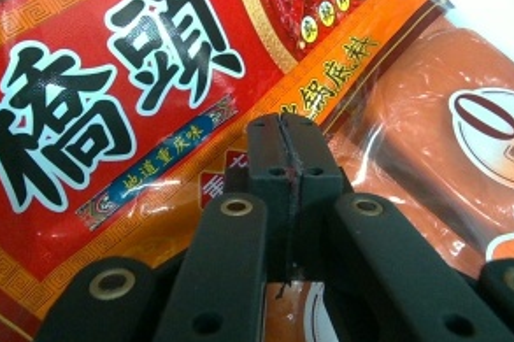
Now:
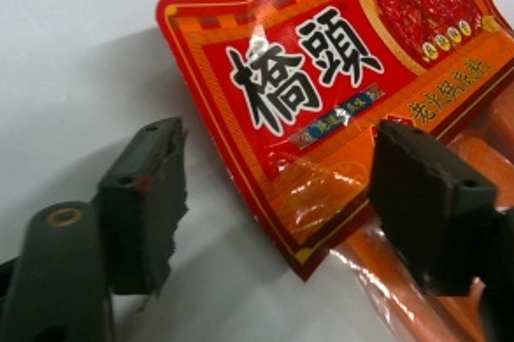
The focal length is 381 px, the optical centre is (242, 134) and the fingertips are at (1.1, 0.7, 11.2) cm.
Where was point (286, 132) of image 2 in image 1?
[73, 202]
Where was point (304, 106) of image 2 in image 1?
[106, 154]
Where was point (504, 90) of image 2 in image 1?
[383, 75]
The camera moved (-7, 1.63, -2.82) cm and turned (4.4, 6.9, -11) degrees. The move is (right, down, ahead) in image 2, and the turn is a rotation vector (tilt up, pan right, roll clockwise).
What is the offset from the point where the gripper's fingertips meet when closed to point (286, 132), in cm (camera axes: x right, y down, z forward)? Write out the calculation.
Same point in image 1: (73, 202)
Lens distortion: small
Corrected for the turn = (73, 202) rotated by (-4.4, -6.9, 11) degrees = (-2, 197)
Shift in x = -2 - 286 = -288 px
Pixels from centre = -2 - 242 = -244 px
Depth = (focal length * move right - pixels from centre * move ahead) / shift = (381 * (-7) - (-244) * (-2.82)) / (-288) = (-2667 - 688.08) / (-288) = -3355.08 / (-288) = 11.6 cm
Right of the camera = (x - centre x) * depth / focal length = (286 - 242) * 11.6 / 381 = 1.3 cm
Down from the camera = (y - centre y) * depth / focal length = (132 - 134) * 11.6 / 381 = -0.1 cm
From the fingertips = (right, down, depth) - fingertips = (1.3, -0.1, 11.6) - (1.1, 0.7, 11.2) = (0.2, -0.8, 0.4) cm
Is that point where the fingertips would close? maybe
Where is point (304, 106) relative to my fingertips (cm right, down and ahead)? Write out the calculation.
Same point in image 1: (106, 154)
Lens distortion: small
Corrected for the turn = (106, 154) rotated by (-4.4, -6.9, 11) degrees = (47, 153)
Shift in x = 47 - 304 = -257 px
Pixels from centre = 47 - 242 = -195 px
Depth = (focal length * move right - pixels from centre * move ahead) / shift = (381 * (-7) - (-195) * (-2.82)) / (-257) = (-2667 - 549.9) / (-257) = -3216.9 / (-257) = 12.5 cm
Right of the camera = (x - centre x) * depth / focal length = (304 - 242) * 12.5 / 381 = 2.0 cm
Down from the camera = (y - centre y) * depth / focal length = (106 - 134) * 12.5 / 381 = -0.9 cm
From the fingertips = (right, down, depth) - fingertips = (2.0, -0.9, 12.5) - (1.1, 0.7, 11.2) = (0.9, -1.6, 1.3) cm
Is that point where the fingertips would close? no
